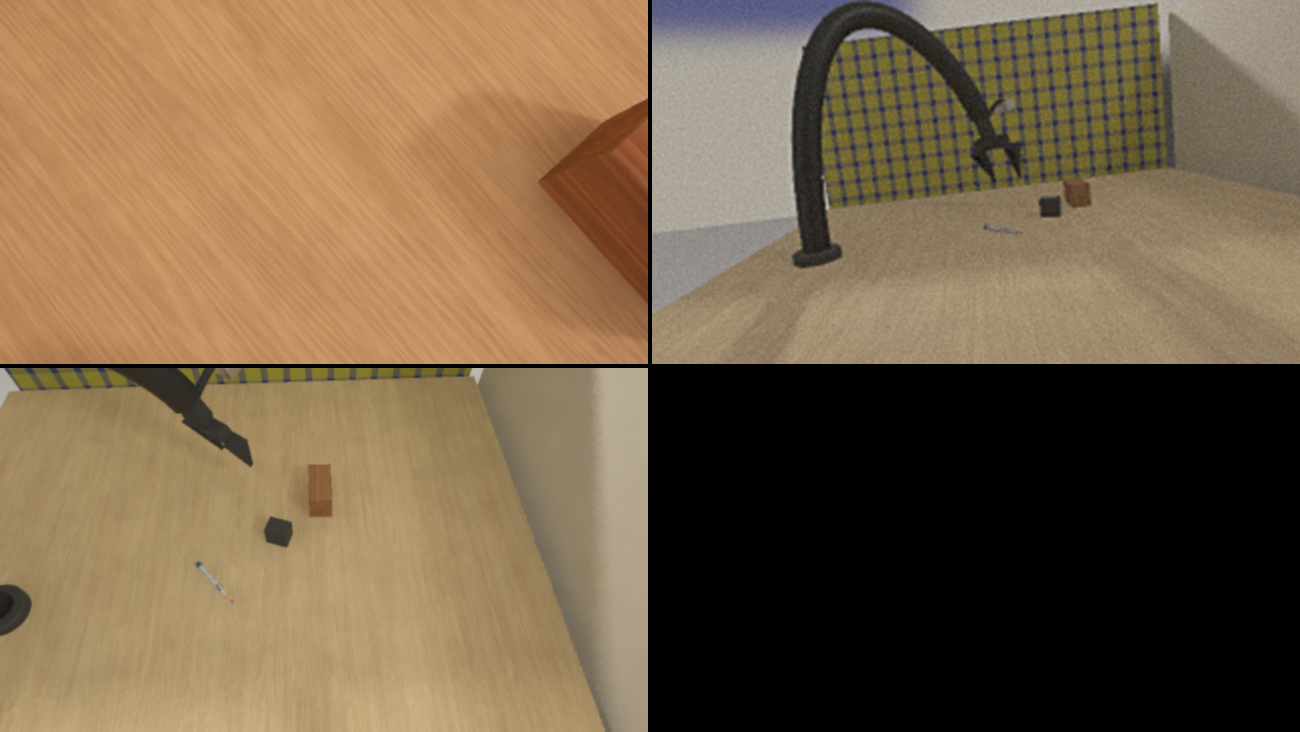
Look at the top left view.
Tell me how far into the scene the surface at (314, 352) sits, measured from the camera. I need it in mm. About 233 mm.
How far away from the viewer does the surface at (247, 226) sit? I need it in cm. The surface at (247, 226) sits about 24.0 cm away.
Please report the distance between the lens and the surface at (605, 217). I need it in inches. About 9.1 in.
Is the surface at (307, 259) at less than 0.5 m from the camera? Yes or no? Yes
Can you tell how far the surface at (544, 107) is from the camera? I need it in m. Maybe 0.264 m.
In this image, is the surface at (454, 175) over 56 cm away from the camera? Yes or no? No
